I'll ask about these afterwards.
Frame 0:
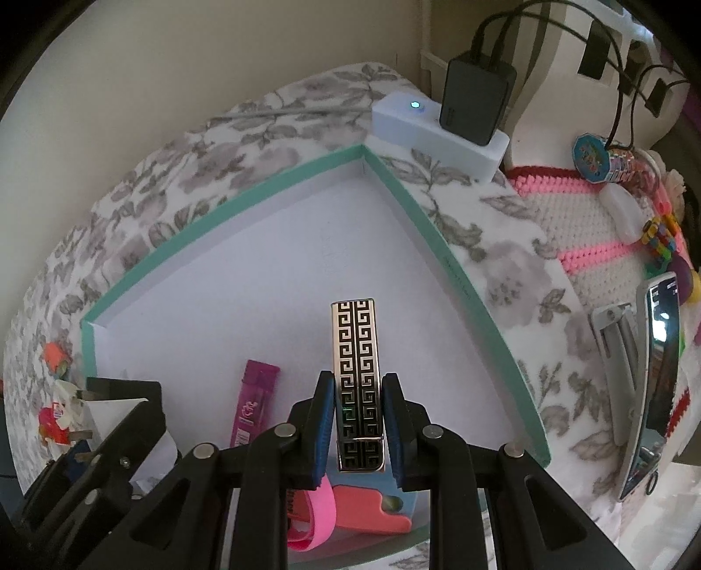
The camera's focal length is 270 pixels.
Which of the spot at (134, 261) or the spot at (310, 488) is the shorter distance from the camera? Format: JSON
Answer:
{"estimate": "spot at (310, 488)"}
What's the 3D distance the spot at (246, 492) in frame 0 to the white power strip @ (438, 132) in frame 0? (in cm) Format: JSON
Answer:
{"estimate_cm": 23}
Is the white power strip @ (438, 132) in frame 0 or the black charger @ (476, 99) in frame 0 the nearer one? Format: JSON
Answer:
{"estimate": "black charger"}
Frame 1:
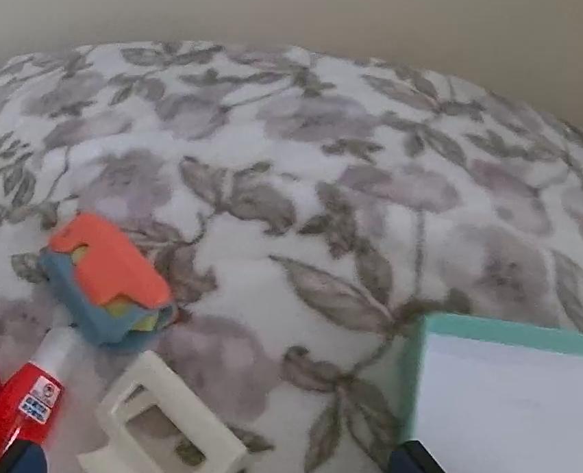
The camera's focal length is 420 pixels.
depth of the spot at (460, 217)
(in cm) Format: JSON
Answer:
{"estimate_cm": 22}
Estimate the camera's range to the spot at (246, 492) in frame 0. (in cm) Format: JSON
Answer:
{"estimate_cm": 5}
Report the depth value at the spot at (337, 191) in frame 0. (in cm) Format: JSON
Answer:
{"estimate_cm": 18}
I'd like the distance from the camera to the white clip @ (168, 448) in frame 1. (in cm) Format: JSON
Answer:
{"estimate_cm": 14}
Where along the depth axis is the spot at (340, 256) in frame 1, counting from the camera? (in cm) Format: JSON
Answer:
{"estimate_cm": 20}
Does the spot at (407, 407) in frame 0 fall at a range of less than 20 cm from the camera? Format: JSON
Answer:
{"estimate": true}
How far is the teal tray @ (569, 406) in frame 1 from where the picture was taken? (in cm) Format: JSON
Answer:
{"estimate_cm": 16}
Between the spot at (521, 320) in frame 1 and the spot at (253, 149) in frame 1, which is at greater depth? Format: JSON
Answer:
{"estimate": "spot at (253, 149) in frame 1"}
